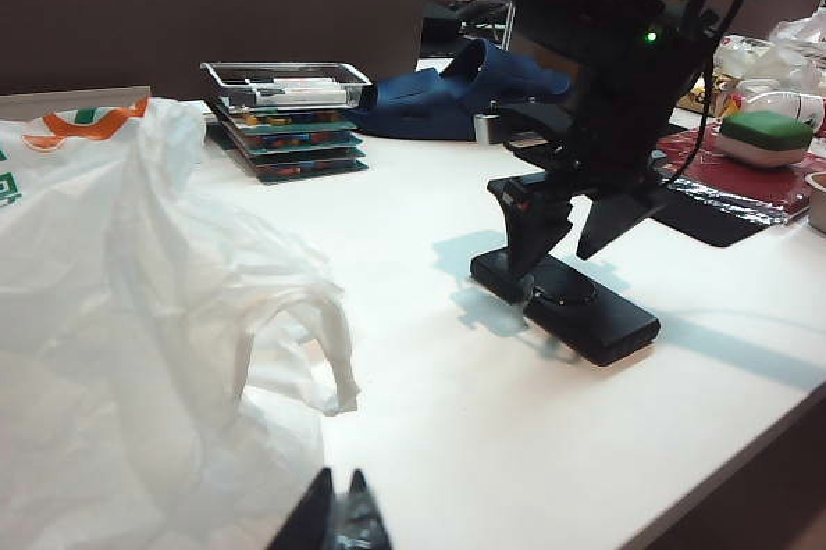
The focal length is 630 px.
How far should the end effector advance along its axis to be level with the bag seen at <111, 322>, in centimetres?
Still 13.8 centimetres.
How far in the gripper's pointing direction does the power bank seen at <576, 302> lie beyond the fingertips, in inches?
It's 13.0 inches.
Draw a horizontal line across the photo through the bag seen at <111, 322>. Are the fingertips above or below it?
In the photo, the fingertips are below the bag seen at <111, 322>.
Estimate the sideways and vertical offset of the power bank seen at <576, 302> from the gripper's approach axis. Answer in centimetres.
Move 13.8 centimetres right and 19.1 centimetres down.
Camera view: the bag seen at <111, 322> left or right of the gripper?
Pretty sure it's left.
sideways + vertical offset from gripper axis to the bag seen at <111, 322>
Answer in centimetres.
The gripper should go 10.6 centimetres left and 7.1 centimetres down.
